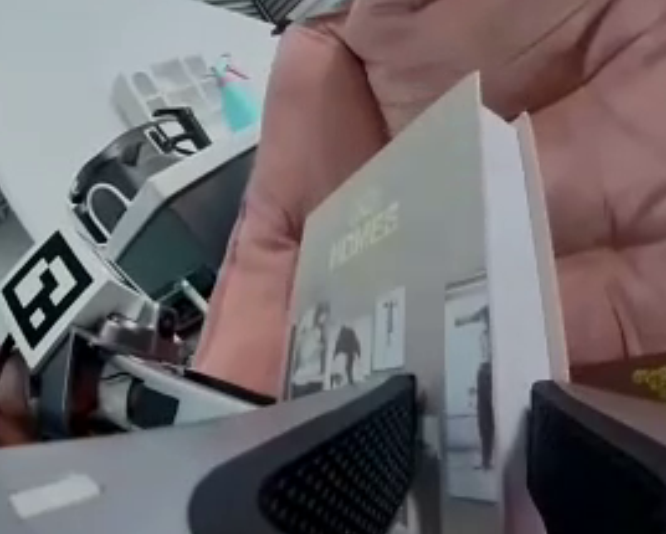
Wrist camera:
Where along the depth axis is the point at (610,90), counting from the camera in millimeters?
Answer: Estimated at 217 mm.
Between the point at (279,247) and the point at (180,259), which is further from where the shot was taken?
Answer: Farther: the point at (180,259)
Which is nearer to us in this shot, the point at (592,157) or the point at (279,276)?
Answer: The point at (592,157), by the look of it.
depth from camera for the point at (639,63)
[millimeters]
Answer: Somewhere near 188 mm.
how far away is the point at (150,157) from the camera in this shot
[millimeters]
Answer: It's about 2050 mm away.
